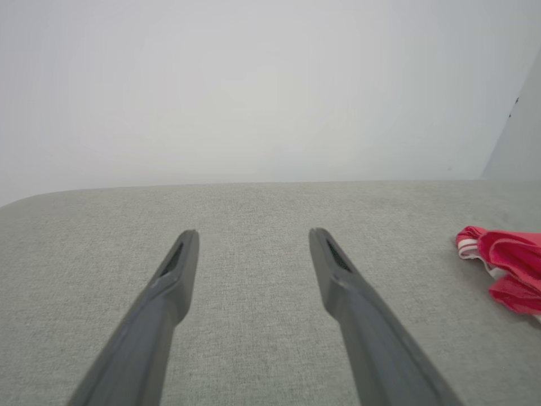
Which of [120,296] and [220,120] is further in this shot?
[220,120]

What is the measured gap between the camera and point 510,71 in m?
0.62

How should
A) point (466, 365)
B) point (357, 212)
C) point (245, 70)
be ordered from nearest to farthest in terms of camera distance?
point (466, 365), point (357, 212), point (245, 70)

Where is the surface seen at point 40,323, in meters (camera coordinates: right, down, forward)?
(-0.187, 0.099, 0.213)

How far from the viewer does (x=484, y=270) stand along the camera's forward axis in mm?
283

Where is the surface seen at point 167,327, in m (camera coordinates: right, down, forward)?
(-0.027, 0.032, 0.071)

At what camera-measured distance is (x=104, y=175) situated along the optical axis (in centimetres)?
55.8

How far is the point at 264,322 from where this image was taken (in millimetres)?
222

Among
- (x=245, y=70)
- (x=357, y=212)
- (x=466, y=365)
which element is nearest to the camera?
(x=466, y=365)

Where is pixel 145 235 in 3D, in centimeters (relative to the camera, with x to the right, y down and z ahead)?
(-14.4, 3.7, 31.1)

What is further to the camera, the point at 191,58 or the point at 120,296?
the point at 191,58

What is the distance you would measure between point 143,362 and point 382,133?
0.67m

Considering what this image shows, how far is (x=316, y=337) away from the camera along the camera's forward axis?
0.21m

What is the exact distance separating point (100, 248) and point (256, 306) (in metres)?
0.19

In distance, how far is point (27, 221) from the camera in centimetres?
34.4

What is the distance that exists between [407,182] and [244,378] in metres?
0.41

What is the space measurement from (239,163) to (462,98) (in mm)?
519

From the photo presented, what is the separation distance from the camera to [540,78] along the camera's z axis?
2.060 ft

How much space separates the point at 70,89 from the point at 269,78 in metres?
0.36

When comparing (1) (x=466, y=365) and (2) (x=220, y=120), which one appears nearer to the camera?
(1) (x=466, y=365)

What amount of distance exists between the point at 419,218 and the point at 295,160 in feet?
1.04

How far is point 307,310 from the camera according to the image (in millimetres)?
233

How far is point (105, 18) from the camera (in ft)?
1.37
